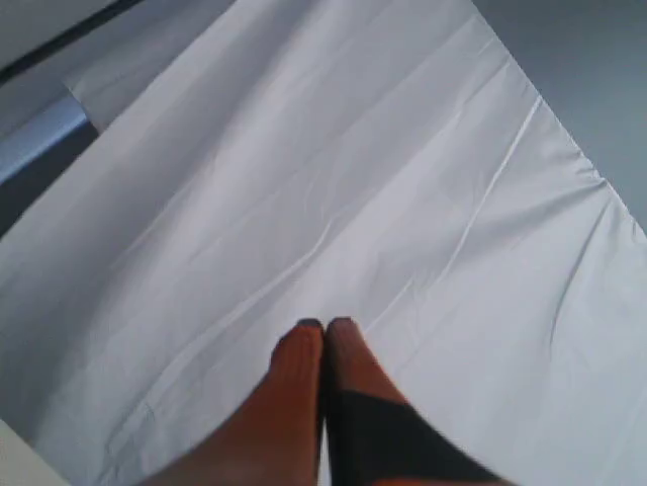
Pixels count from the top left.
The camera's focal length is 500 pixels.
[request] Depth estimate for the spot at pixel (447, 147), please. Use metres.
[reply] approx. 0.990 metres
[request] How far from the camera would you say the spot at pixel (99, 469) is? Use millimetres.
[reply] approx. 734 millimetres
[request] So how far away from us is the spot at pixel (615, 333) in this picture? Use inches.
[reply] approx. 42.1 inches
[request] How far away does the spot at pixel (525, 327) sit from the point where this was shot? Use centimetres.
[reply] approx. 100.4 centimetres
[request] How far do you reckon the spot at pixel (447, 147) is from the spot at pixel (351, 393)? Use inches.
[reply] approx. 37.6 inches
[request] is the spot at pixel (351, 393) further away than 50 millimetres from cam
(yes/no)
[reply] yes
